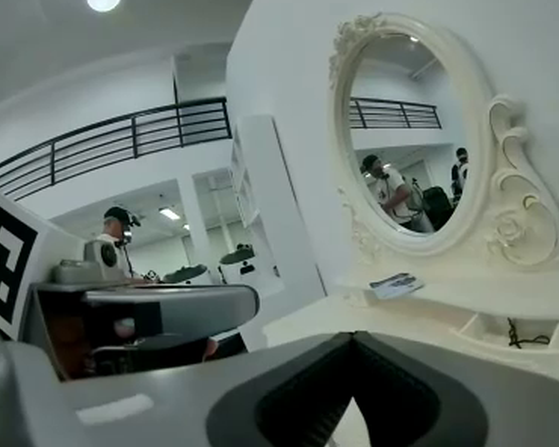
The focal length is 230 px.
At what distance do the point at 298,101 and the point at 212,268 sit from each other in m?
2.822

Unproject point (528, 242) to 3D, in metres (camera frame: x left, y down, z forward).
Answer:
(-0.419, 0.037, 0.242)

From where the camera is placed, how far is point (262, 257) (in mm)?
2265

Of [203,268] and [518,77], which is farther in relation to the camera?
[203,268]

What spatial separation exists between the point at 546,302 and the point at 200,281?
2.767 meters

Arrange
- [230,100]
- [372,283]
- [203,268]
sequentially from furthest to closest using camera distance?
1. [230,100]
2. [203,268]
3. [372,283]

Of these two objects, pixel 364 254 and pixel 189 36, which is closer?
pixel 364 254

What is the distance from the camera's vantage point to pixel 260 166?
1483 millimetres

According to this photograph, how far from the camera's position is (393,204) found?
62.8cm

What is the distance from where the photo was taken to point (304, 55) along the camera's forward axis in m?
0.874

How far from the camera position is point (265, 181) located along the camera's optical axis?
1475mm

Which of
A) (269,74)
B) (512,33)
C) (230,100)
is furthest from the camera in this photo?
(230,100)

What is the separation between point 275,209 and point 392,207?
910 mm

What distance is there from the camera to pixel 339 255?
1112 mm

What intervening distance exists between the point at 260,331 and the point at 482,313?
1.302m

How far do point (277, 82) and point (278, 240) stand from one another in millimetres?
970

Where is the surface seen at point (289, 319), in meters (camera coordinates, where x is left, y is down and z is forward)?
(-0.025, 0.366, 0.853)

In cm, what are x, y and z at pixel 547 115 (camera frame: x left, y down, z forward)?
(-40.8, -18.2, 17.8)

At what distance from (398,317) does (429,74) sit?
0.616 meters

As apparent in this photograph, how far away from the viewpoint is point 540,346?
16.6cm

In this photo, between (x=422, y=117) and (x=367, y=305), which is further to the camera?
(x=367, y=305)

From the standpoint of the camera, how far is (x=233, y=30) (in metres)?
3.467

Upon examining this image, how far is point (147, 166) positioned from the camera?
3.400 metres
